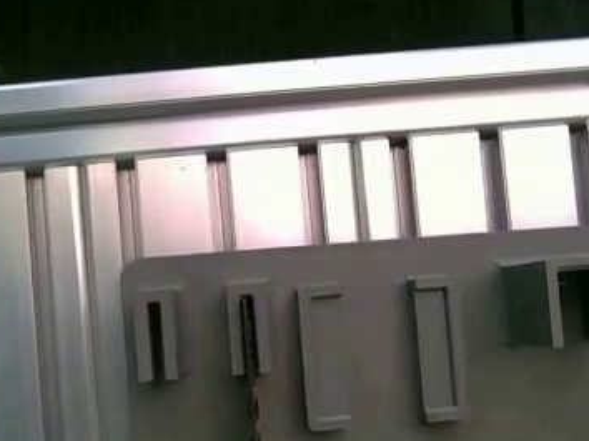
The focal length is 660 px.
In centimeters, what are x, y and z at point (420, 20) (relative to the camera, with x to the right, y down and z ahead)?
(21.0, -33.5, 116.8)

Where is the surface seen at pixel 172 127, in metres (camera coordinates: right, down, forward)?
(-0.053, -0.040, 0.287)

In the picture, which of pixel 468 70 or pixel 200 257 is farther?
pixel 468 70

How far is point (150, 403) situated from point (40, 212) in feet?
0.31

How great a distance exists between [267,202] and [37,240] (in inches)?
3.95

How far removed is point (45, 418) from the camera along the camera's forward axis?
266mm

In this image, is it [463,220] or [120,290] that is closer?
[120,290]

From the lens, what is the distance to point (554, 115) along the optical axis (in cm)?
30.3

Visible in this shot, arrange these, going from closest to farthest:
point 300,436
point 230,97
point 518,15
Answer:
1. point 300,436
2. point 230,97
3. point 518,15

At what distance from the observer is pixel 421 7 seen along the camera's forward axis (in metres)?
1.17

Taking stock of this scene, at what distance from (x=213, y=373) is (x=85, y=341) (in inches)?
2.23

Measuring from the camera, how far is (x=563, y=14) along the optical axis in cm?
119.6

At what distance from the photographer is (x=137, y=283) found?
10.66 inches

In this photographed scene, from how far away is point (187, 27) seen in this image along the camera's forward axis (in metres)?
1.13

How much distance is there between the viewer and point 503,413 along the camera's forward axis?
0.910 ft

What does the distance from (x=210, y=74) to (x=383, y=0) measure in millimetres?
948

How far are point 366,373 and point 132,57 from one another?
95.8 cm

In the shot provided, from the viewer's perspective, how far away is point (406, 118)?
297 millimetres

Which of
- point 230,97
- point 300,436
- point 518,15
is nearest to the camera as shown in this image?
point 300,436

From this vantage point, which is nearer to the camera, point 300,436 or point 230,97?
point 300,436

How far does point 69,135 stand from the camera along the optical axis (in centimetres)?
28.2

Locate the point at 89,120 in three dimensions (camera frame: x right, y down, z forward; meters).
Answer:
(-0.091, -0.044, 0.291)

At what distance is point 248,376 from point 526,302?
0.11m
